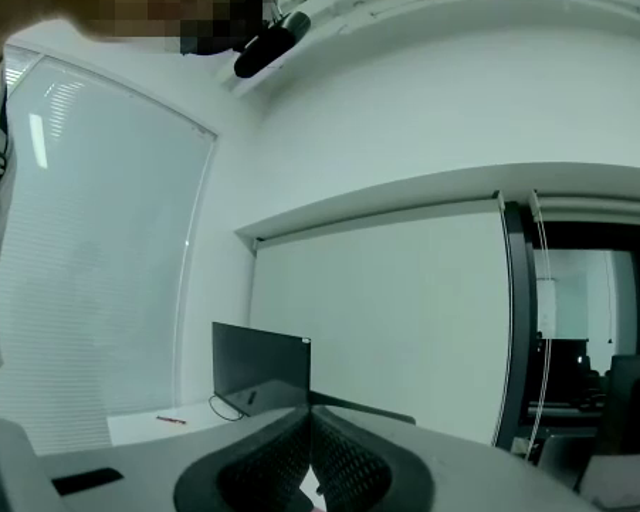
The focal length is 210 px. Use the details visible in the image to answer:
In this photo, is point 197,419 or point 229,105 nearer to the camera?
point 197,419

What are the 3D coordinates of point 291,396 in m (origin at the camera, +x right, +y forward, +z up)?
(-0.083, 0.549, -0.420)

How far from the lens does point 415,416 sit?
2.054 feet

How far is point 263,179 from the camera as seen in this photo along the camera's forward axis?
1.314 meters

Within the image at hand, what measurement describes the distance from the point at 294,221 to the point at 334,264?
1.101 ft

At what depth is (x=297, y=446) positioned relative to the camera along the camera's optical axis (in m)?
0.070

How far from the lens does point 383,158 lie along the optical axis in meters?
0.862

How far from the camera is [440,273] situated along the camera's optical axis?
2.467 feet

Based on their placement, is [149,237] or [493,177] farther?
[149,237]

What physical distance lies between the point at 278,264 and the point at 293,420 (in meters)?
1.176

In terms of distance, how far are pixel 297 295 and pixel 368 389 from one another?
0.573 metres

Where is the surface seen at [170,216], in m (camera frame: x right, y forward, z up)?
(-0.808, 1.036, 0.247)

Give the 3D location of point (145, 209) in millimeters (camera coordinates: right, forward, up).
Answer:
(-891, 924, 279)

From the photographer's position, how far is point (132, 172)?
2.897 feet

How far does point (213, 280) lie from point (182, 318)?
287mm

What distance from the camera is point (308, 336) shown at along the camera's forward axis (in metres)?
0.985

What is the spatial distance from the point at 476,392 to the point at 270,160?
62.11 inches

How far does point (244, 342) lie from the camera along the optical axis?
73.3 cm

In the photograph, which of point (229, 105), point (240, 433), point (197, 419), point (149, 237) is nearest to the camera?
point (240, 433)

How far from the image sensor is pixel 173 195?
3.482ft

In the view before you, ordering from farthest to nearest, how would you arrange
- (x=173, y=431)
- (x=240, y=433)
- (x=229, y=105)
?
(x=229, y=105) → (x=173, y=431) → (x=240, y=433)

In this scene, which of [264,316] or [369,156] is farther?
[264,316]

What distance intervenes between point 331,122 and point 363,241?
70.2 centimetres
